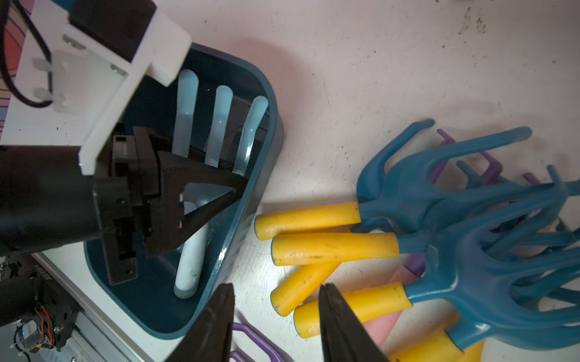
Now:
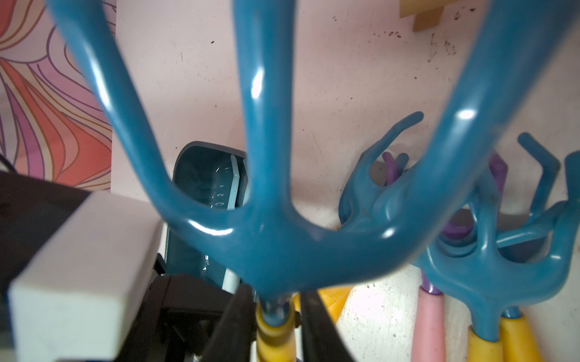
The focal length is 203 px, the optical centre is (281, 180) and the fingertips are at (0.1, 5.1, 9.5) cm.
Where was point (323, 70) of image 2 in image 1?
[350, 13]
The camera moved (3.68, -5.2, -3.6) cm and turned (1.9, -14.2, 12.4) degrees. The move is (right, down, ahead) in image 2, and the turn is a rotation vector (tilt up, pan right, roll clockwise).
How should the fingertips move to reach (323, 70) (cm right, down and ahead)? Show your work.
In image 1: (350, 13)
Lens distortion: small
Without the rotation = (350, 13) rotated by (-1.9, 14.2, -12.4) degrees = (367, -9)
Parallax in y = -9 - 70 = -79 px
Pixels from centre = -9 - 180 = -189 px
Depth = (focal length * move down - pixels from centre * move ahead) / parallax = (203 * (-5.2) - (-189) * (-3.6)) / (-79) = (-1055.6 - 680.4) / (-79) = -1736 / (-79) = 22.0 cm
Right of the camera ~ 4.5 cm
Down from the camera ~ -11.1 cm
From the fingertips = (right, down, depth) - fingertips = (4.5, -11.1, 22.0) - (0.1, 5.1, 9.5) = (4.4, -16.2, 12.5) cm
Is that point where the fingertips would close? no
